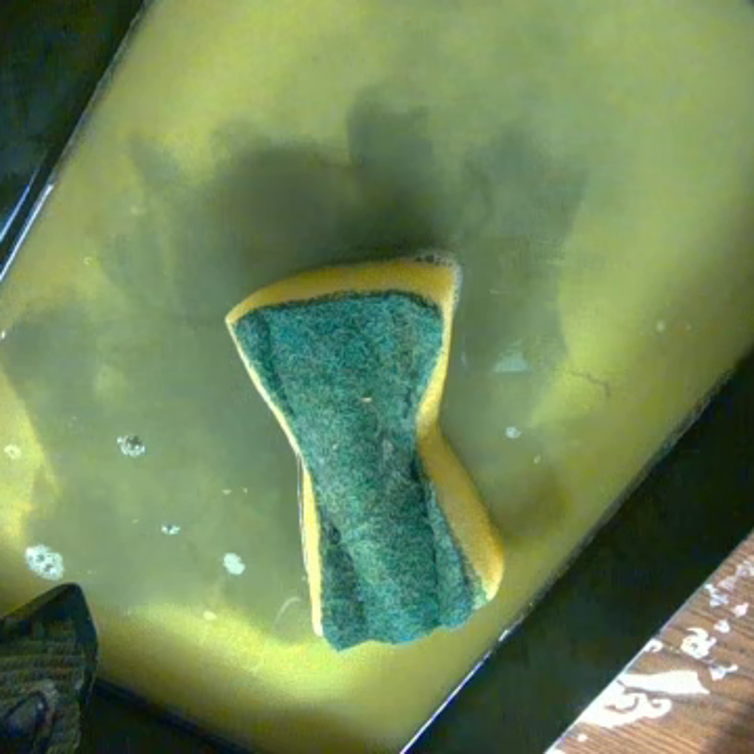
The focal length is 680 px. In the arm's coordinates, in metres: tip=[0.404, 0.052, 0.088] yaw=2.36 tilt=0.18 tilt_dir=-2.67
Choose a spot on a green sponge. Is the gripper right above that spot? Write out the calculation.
Green sponge: at (340, 331)
Going straight down, the gripper lands at: (412, 443)
Error right in the picture ≈ -0.016 m
Error up in the picture ≈ 0.028 m
Picture right, in the arm's axes = (cos(yaw), sin(yaw)) = (cos(2.36), sin(2.36)) = (-0.710, 0.704)
Picture up, in the arm's axes = (-sin(yaw), cos(yaw)) = (-0.704, -0.710)
Move = error right × picture right + error up × picture up = -0.016 × (-0.710, 0.704) + 0.028 × (-0.704, -0.710) = (-0.008, -0.031) m
New position = tip + move = (0.404, 0.052) + (-0.008, -0.031) = (0.396, 0.021) m
Length of the move = √((-0.008)² + (-0.031)²) = 0.032 m
Lined up (within 0.02 m)? 0.032 ≥ 0.02, so no
